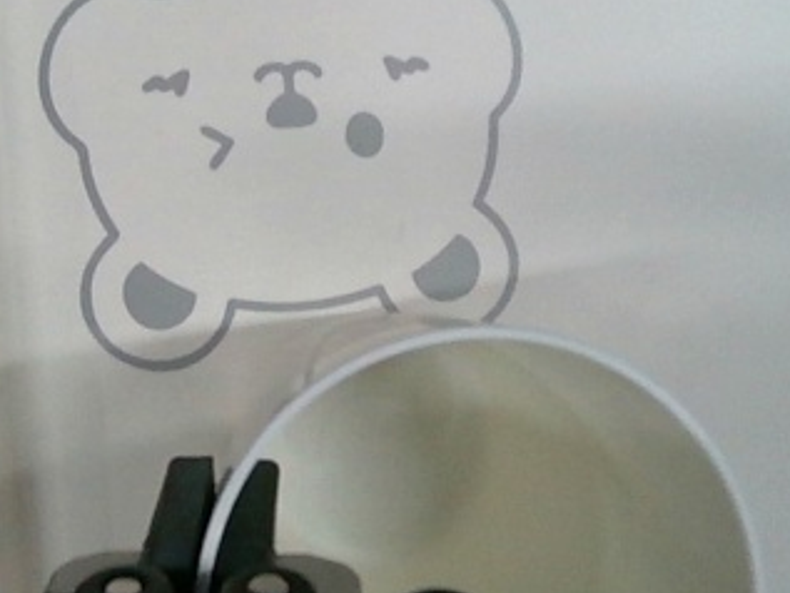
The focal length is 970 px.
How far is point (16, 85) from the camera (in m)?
0.201
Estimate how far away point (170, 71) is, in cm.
20.4
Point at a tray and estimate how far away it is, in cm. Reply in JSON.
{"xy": [706, 110], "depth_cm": 21.8}
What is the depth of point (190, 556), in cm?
13.2
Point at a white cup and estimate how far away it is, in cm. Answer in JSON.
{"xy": [502, 467], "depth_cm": 20.3}
